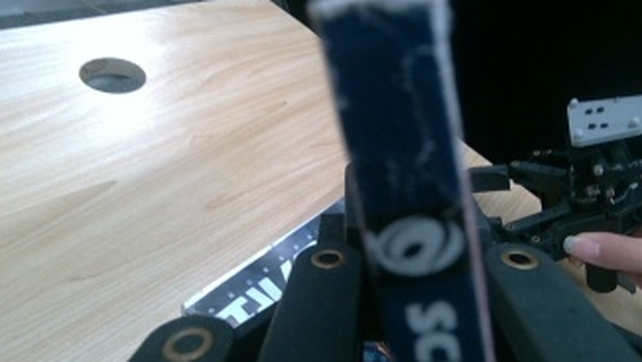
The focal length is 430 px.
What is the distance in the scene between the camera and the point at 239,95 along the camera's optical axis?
402mm

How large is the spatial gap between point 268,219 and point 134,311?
0.106 meters

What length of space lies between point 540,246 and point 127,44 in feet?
1.285

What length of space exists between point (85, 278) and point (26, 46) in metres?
0.227

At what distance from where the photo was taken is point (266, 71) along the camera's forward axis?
442 millimetres

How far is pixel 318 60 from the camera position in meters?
0.489

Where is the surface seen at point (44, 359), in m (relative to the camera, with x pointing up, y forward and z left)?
(-0.087, 0.222, 0.135)

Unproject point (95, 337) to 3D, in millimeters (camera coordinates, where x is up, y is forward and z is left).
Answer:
(-81, 234, 117)

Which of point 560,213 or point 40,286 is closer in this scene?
point 40,286

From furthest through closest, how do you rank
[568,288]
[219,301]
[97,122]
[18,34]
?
[18,34]
[97,122]
[219,301]
[568,288]

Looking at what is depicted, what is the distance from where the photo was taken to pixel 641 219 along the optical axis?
0.274 metres

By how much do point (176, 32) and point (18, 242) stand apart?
10.37 inches

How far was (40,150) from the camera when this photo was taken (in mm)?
301

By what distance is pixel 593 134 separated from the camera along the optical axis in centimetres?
26.5

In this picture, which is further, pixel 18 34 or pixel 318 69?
pixel 318 69

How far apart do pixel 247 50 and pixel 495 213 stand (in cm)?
30.5

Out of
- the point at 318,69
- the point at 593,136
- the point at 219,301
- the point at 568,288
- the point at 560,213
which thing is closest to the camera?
the point at 568,288

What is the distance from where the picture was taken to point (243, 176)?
33.8 centimetres

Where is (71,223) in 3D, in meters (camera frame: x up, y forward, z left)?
(-0.026, 0.273, 0.151)

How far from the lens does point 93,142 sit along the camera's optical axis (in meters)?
0.318

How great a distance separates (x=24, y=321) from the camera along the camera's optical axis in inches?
9.07

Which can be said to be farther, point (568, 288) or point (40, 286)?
point (40, 286)
